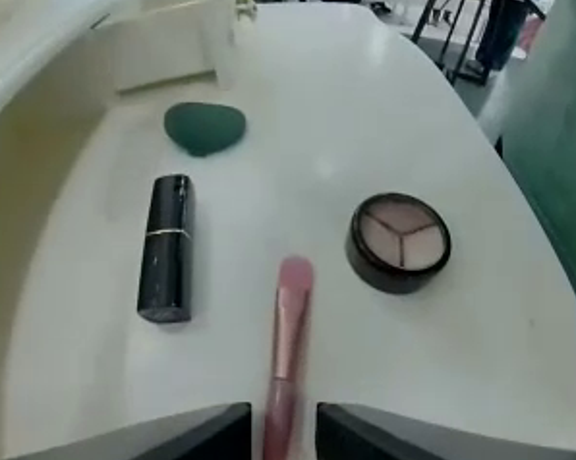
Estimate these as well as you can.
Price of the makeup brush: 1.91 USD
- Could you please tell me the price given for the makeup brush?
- The price given for the makeup brush is 1.91 USD.
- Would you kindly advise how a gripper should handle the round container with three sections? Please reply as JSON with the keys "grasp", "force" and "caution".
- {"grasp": "hold it by opposite sides of its dark outer rim", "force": "gentle but steady", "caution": "keep it level and avoid touching the contents"}
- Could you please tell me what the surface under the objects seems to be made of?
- It appears to be made of a smooth, pale material such as plastic or a laminate, though I can't be certain.
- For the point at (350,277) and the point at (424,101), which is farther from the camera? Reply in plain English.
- Looking at the point at (350,277) and the point at (424,101), the one further back is the point at (424,101).
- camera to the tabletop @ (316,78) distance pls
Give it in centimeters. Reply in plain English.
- The estimated depth of the tabletop @ (316,78) from the camera is 24.1 centimeters.
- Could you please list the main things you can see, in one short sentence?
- I can see a dark green rounded object, a black lipstick-like tube, a pink brush, a round black three-section compact and gripper fingers on a pale surface.
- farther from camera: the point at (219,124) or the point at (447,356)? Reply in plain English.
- For the point at (219,124) versus the point at (447,356), the deeper object is the point at (219,124).
